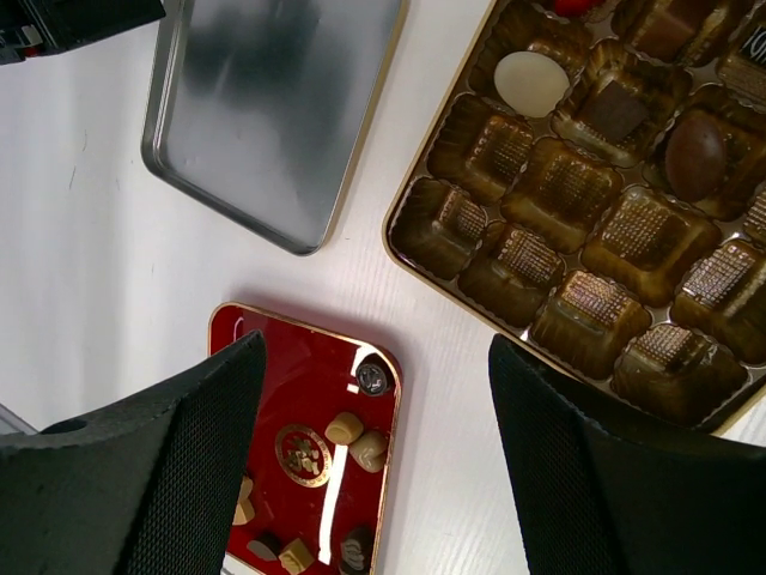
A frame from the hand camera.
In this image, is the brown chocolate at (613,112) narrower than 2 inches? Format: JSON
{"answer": true}

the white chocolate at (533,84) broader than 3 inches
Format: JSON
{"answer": false}

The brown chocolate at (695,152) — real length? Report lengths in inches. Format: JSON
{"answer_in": 1.4}

